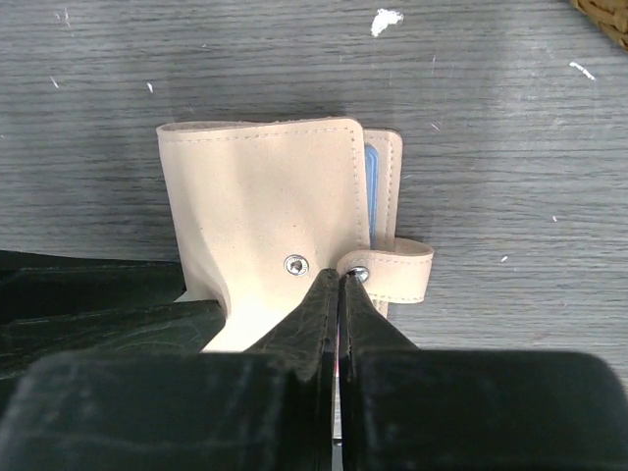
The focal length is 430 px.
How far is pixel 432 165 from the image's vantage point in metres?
0.149

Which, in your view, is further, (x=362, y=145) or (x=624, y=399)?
(x=362, y=145)

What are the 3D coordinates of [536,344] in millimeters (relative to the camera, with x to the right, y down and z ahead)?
(96, 47, 176)

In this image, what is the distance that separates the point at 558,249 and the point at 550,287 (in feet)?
0.056

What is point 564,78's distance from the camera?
0.130 m

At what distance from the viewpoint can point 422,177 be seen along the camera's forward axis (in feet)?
0.498

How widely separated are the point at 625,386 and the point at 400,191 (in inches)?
5.47

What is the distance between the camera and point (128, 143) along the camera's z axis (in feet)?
0.534

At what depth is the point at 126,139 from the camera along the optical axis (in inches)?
6.39

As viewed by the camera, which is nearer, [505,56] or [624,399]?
[624,399]

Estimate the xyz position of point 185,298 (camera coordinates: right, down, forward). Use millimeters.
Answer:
(-51, 26, 175)

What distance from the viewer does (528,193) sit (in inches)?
5.84

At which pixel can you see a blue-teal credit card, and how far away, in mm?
(369, 196), 144 mm

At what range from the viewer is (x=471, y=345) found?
0.181 metres

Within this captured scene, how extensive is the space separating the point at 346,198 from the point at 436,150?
0.037 meters

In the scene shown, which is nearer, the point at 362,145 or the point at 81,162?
the point at 362,145

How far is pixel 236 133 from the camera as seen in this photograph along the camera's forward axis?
134mm

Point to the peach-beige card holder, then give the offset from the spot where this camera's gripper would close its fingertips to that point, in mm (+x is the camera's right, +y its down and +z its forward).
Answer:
[264,210], offset (-25, -26, -4)

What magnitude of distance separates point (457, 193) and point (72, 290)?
137mm
